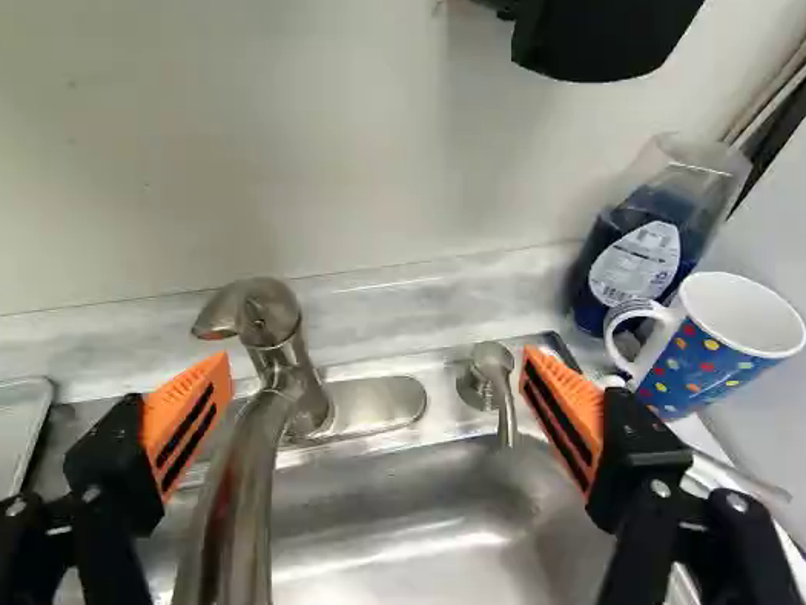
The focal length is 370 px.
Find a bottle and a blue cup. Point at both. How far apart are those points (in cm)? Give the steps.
Bottle: pixel (680, 188), depth ~ 28.3 cm
Blue cup: pixel (723, 327), depth ~ 28.6 cm
Difference in the image plane ~ 11.7 cm
Depth difference = 28.6 - 28.3 = 0.3 cm
Straight-line distance = sqrt(difference in the image plane**2 + depth difference**2) = sqrt(11.7**2 + 0.3**2) = 11.7 cm
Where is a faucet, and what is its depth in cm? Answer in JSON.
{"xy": [223, 588], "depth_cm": 13.2}
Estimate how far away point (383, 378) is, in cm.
40.5
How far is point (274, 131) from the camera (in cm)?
27.6
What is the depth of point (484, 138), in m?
0.309
